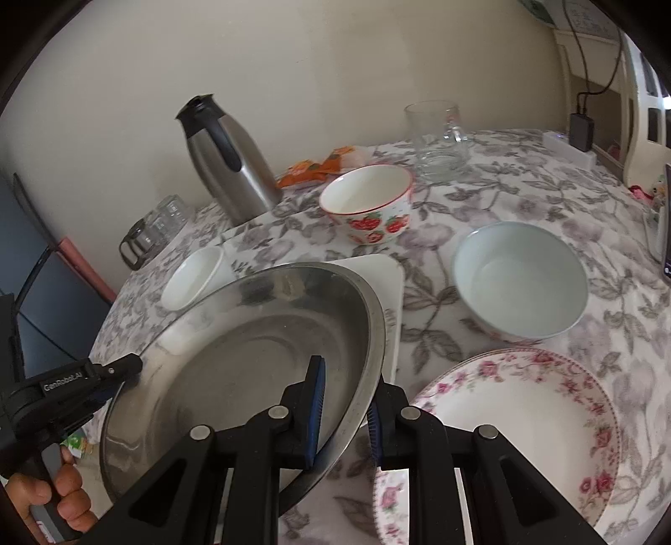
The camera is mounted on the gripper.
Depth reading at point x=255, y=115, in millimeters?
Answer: 482 mm
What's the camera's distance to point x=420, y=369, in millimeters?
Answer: 191 mm
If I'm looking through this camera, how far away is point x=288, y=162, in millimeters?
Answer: 584 mm
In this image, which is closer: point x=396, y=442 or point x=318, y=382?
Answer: Point x=396, y=442
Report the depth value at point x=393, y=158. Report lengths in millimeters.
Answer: 430 mm
